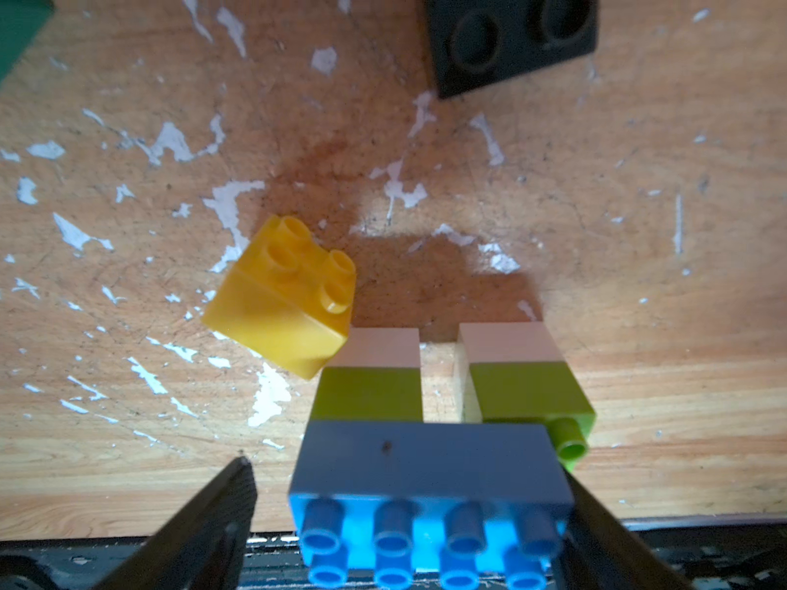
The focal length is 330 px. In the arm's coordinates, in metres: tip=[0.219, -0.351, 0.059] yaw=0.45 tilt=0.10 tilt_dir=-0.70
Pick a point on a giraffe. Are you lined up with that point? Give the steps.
Giraffe: pixel (439, 449)
Spot straight below the gripper: (390, 473)
Offset right in the picture ~ 0.012 m
Offset up in the picture ~ 0.019 m
Picture right, in the arm's axes = (cos(yaw), sin(yaw)) = (cos(0.45), sin(0.45)) = (0.900, 0.435)
Picture up, in the arm's axes = (-sin(yaw), cos(yaw)) = (-0.435, 0.900)
Move = offset right * picture right + offset up * picture up = 0.012 * (0.900, 0.435) + 0.019 * (-0.435, 0.900) = (0.003, 0.022) m
Target = tip + move = (0.219, -0.351) + (0.003, 0.022) = (0.222, -0.329) m
Length of the move = sqrt(0.003**2 + 0.022**2) = 0.022 m
Lined up (within 0.02 m)? 0.022 >= 0.02, so no
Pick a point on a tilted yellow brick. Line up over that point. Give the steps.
Tilted yellow brick: pixel (282, 301)
Spot straight below the gripper: (390, 473)
Offset right in the picture ~ -0.024 m
Offset up in the picture ~ 0.048 m
Picture right, in the arm's axes = (cos(yaw), sin(yaw)) = (cos(0.45), sin(0.45)) = (0.900, 0.435)
Picture up, in the arm's axes = (-sin(yaw), cos(yaw)) = (-0.435, 0.900)
Move = offset right * picture right + offset up * picture up = -0.024 * (0.900, 0.435) + 0.048 * (-0.435, 0.900) = (-0.042, 0.033) m
Target = tip + move = (0.219, -0.351) + (-0.042, 0.033) = (0.177, -0.318) m
Length of the move = sqrt((-0.042)**2 + 0.033**2) = 0.053 m
Already lined up (within 0.02 m)? 0.053 >= 0.02, so no
